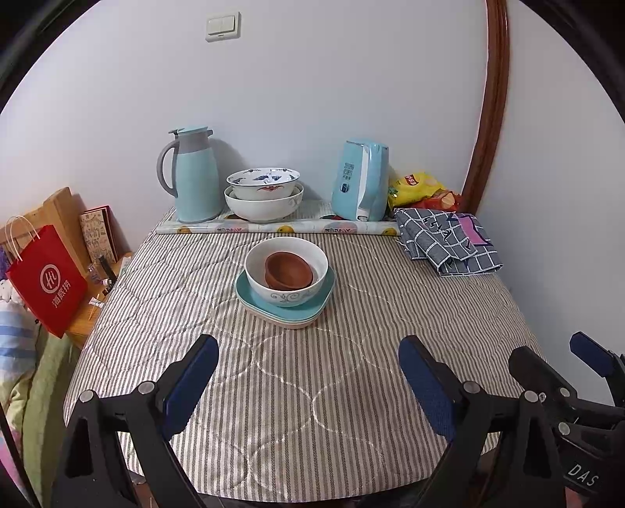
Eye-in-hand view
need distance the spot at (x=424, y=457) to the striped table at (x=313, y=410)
157 mm
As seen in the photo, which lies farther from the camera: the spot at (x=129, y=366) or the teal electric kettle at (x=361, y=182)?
the teal electric kettle at (x=361, y=182)
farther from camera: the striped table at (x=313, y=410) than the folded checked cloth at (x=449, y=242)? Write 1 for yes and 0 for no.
0
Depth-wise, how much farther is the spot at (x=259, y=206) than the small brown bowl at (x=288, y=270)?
127 mm
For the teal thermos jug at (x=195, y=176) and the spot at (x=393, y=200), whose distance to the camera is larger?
the spot at (x=393, y=200)
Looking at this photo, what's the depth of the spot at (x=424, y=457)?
201 mm
